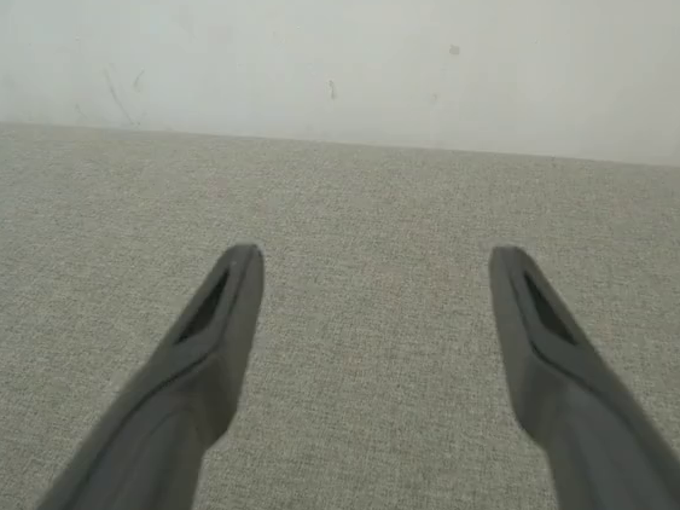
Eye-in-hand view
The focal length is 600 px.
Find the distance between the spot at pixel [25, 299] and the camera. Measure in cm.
33 cm
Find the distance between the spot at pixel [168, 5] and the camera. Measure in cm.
59 cm
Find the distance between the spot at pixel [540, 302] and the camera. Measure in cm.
9 cm
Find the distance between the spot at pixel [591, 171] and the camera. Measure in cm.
42 cm
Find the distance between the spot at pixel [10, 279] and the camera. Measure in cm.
35 cm
